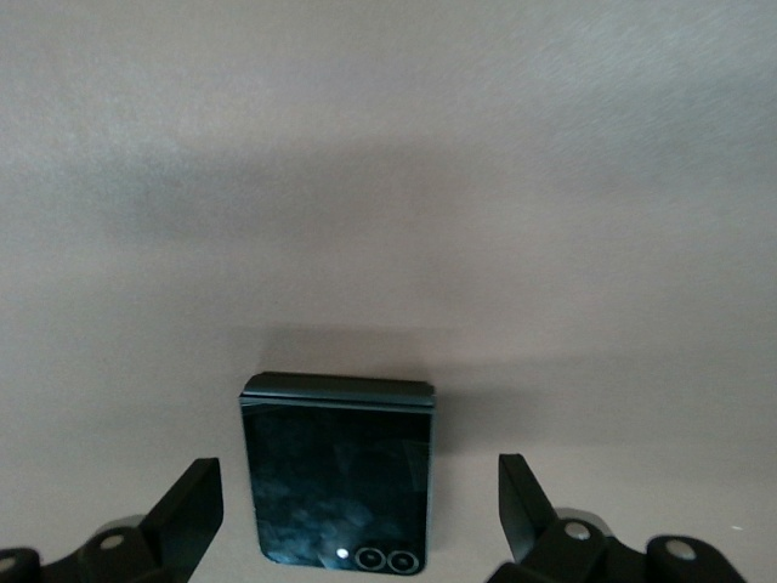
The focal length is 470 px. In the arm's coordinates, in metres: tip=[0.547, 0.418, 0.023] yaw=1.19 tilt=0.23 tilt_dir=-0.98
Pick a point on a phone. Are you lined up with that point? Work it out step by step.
Phone: at (338, 446)
Going straight down, the gripper lands at: (362, 456)
Offset right in the image ≈ -0.009 m
Offset up in the image ≈ 0.004 m
Image right, in the arm's axes = (cos(yaw), sin(yaw)) = (cos(1.19), sin(1.19)) = (0.372, 0.928)
Image up, in the arm's axes = (-sin(yaw), cos(yaw)) = (-0.928, 0.372)
Move = offset right * image right + offset up * image up = -0.009 * (0.372, 0.928) + 0.004 * (-0.928, 0.372) = (-0.007, -0.007) m
New position = tip + move = (0.547, 0.418) + (-0.007, -0.007) = (0.540, 0.411) m
Length of the move = sqrt((-0.007)^2 + (-0.007)^2) = 0.010 m
Lined up (within 0.02 m)? 0.010 < 0.02, so yes
